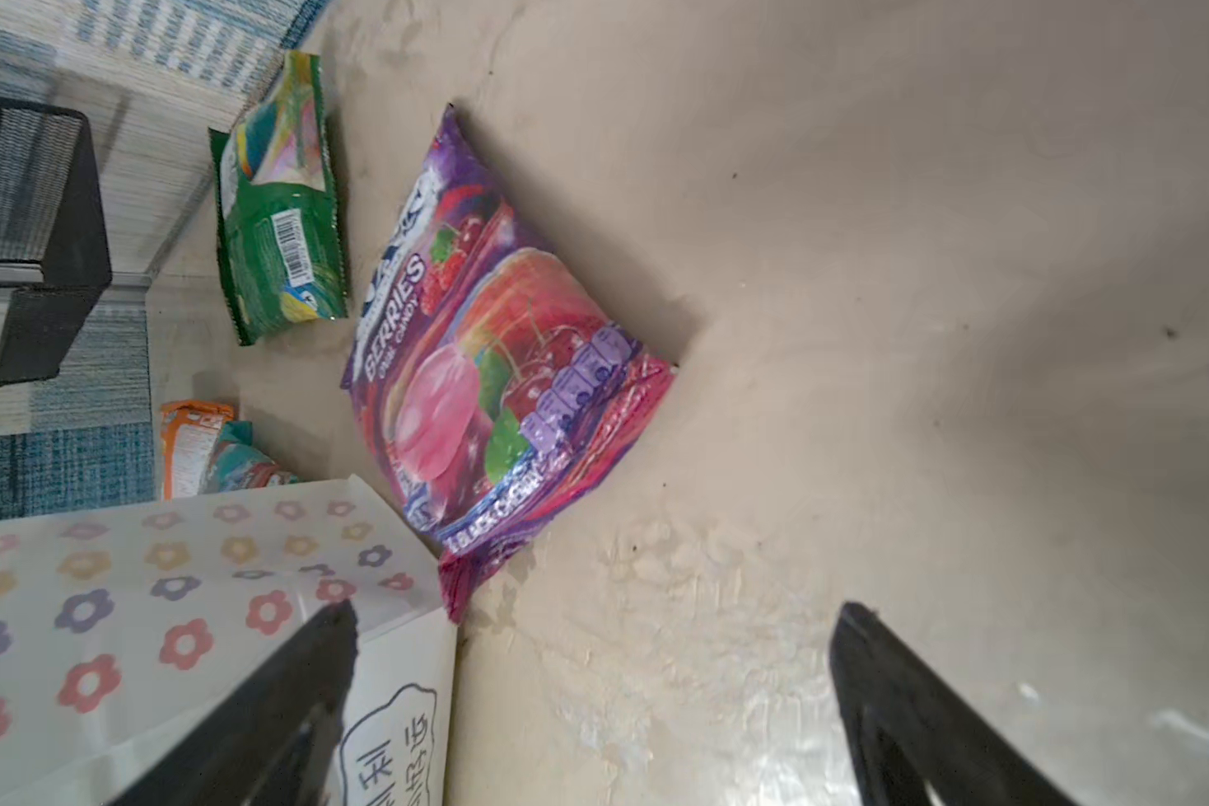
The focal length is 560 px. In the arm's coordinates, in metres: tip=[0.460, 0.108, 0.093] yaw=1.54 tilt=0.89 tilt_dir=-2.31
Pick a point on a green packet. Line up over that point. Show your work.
Green packet: at (279, 212)
Going straight down, the gripper lands at: (771, 540)
Error right in the picture ≈ -0.249 m
Error up in the picture ≈ 0.118 m
Picture right, in the arm's axes = (cos(yaw), sin(yaw)) = (cos(1.54), sin(1.54)) = (0.031, 1.000)
Picture up, in the arm's axes = (-sin(yaw), cos(yaw)) = (-1.000, 0.031)
Move = error right × picture right + error up × picture up = -0.249 × (0.031, 1.000) + 0.118 × (-1.000, 0.031) = (-0.126, -0.245) m
New position = tip + move = (0.460, 0.108) + (-0.126, -0.245) = (0.334, -0.137) m
Length of the move = √((-0.126)² + (-0.245)²) = 0.276 m
Lined up before the move (within 0.02 m)? 0.276 ≥ 0.02, so no
